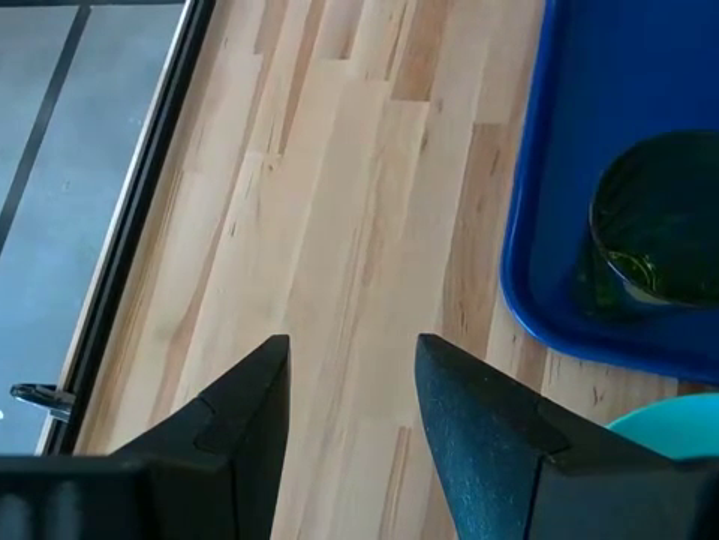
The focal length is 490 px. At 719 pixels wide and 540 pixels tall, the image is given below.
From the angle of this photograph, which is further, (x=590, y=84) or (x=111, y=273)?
(x=111, y=273)

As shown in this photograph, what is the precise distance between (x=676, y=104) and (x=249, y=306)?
0.41 m

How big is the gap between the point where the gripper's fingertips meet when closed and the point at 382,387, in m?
0.32

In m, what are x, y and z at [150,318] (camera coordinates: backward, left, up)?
(-0.477, 0.214, -0.050)

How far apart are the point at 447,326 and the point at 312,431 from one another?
0.15 metres

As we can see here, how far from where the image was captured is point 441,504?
38.3 cm

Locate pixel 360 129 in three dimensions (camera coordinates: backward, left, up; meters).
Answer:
(-0.482, 0.000, 0.138)

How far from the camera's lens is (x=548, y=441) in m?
0.06

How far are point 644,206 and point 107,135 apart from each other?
1826mm

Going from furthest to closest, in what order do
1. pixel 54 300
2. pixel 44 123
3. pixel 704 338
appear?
pixel 44 123
pixel 54 300
pixel 704 338

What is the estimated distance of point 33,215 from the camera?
66.10 inches

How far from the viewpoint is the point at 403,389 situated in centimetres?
41.1

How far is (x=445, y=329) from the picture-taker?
0.42 metres

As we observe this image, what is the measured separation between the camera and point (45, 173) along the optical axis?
171.6cm

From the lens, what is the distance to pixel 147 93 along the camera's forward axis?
1695 millimetres

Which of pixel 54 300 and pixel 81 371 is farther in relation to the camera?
pixel 54 300

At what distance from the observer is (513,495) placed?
0.07 meters

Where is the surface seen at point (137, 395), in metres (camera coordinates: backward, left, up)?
(-0.459, 0.220, -0.124)

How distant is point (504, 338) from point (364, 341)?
0.12 meters

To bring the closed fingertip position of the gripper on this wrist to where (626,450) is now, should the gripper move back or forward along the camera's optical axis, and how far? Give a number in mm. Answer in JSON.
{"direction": "back", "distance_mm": 46}

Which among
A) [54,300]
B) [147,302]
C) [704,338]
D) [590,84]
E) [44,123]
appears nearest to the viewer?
[704,338]

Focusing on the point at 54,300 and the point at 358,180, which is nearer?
the point at 358,180

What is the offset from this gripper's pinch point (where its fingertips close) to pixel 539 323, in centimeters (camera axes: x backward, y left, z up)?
(-27.5, -13.7, -2.1)

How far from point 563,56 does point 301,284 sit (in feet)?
1.03

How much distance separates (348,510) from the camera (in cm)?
39.4

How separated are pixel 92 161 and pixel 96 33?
572 mm

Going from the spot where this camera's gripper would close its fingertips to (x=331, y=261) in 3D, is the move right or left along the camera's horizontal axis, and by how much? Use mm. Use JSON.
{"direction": "left", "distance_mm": 27}
